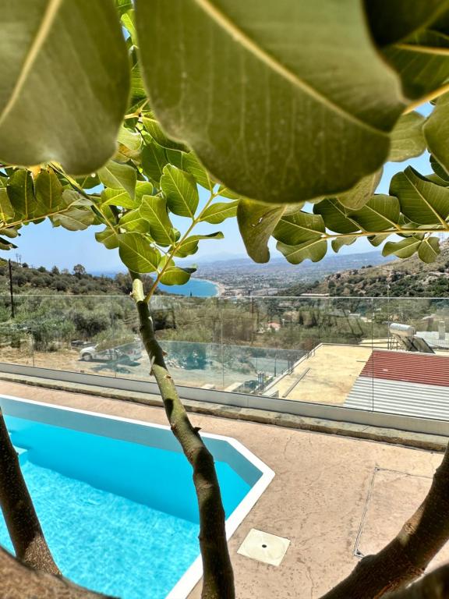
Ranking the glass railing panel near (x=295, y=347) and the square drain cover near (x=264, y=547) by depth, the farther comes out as the glass railing panel.
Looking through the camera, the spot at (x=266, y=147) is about 1.2 meters away.
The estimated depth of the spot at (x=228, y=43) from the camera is 1.2 meters.
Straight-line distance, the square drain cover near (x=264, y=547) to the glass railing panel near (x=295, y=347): 2.1 meters.
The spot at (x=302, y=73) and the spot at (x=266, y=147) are 0.2 meters apart.
